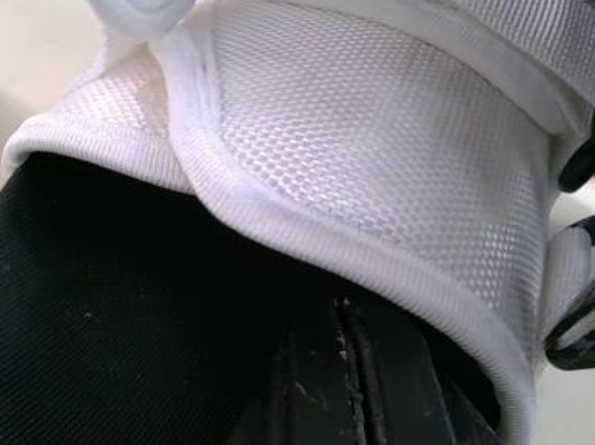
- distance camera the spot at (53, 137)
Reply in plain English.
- The distance from the camera to the spot at (53, 137) is 9.5 centimetres.
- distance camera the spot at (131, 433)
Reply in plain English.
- The distance from the camera to the spot at (131, 433) is 8.5 centimetres.
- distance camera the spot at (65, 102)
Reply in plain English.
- The distance from the camera to the spot at (65, 102) is 9.9 centimetres.
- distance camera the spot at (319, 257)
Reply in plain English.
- The distance from the camera to the spot at (319, 257) is 8.5 centimetres.
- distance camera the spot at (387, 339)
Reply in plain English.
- The distance from the camera to the spot at (387, 339) is 6.9 centimetres.
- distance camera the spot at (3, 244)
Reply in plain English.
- The distance from the camera to the spot at (3, 244) is 10.6 centimetres.
